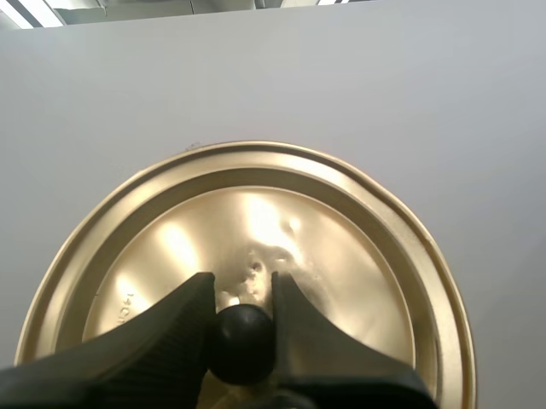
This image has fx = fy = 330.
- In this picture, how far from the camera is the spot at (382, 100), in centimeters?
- 39.5 cm.
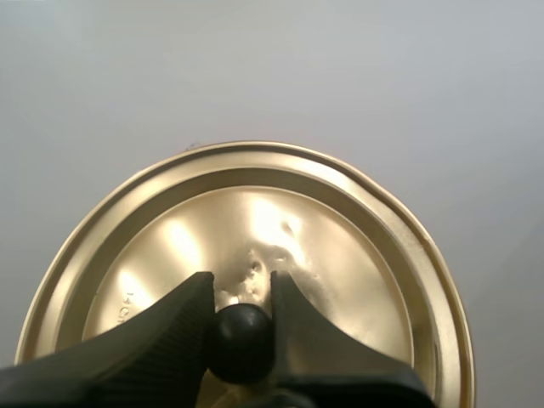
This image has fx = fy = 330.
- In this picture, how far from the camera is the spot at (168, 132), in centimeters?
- 34.3 cm.
